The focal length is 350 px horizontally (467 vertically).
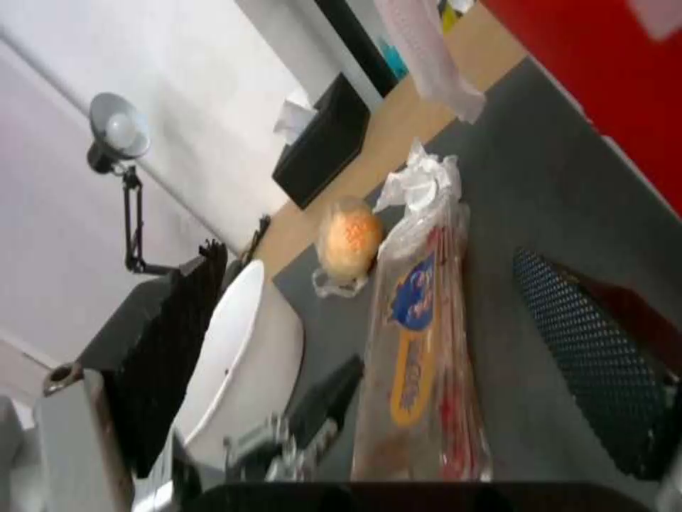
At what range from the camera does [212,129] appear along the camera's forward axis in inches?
36.06

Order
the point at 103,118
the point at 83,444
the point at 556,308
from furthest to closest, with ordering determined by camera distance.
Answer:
the point at 103,118 > the point at 556,308 > the point at 83,444

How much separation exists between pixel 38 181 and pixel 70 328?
34.2 cm

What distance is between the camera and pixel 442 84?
0.516 feet

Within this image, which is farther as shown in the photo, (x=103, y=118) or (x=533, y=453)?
(x=103, y=118)

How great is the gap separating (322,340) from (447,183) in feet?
0.72

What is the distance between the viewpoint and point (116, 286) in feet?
3.57

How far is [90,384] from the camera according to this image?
0.07 m

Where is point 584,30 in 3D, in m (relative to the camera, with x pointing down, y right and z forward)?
(-0.053, 0.076, 0.109)

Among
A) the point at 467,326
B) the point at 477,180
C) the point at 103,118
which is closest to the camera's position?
the point at 467,326

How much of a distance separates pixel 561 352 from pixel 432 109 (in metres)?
0.49

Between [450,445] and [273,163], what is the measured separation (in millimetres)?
815

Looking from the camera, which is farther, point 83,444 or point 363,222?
point 363,222

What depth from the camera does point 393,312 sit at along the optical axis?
31.5cm

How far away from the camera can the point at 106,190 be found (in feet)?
3.31

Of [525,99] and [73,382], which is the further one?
[525,99]

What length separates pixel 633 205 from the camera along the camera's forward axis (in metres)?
0.23

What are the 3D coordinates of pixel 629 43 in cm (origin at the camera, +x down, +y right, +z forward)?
(-4.5, 8.2, 9.9)

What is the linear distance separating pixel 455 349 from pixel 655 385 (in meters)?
0.17

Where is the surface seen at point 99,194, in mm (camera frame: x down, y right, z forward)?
(-129, -719, 1008)

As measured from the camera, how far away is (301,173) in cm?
76.9

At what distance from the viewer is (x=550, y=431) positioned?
206mm

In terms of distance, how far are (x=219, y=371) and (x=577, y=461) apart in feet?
1.71
